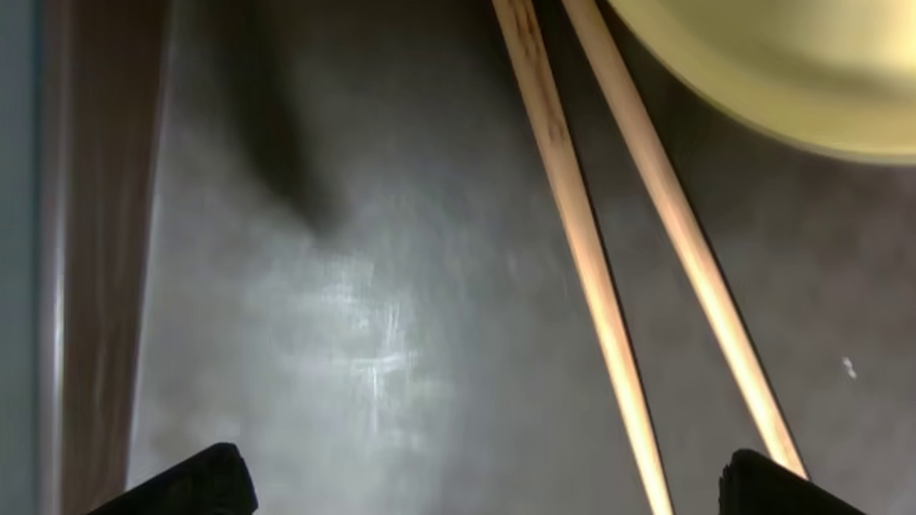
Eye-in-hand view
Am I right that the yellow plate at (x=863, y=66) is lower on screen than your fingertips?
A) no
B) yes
A
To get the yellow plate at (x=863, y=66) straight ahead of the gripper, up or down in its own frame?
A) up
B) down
A
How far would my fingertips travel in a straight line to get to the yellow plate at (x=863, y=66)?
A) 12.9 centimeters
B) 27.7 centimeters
A
